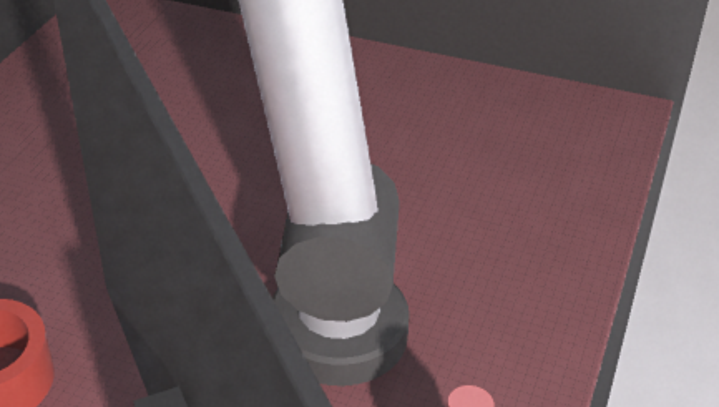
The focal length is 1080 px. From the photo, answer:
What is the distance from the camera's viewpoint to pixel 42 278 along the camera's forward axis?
101.8 cm

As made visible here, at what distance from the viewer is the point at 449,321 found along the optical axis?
3.243ft

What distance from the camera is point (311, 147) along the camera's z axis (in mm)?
792

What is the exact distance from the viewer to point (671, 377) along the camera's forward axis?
1979 millimetres

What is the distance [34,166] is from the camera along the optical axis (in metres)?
1.15

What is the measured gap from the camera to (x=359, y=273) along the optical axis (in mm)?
849

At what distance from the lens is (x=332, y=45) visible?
2.461ft
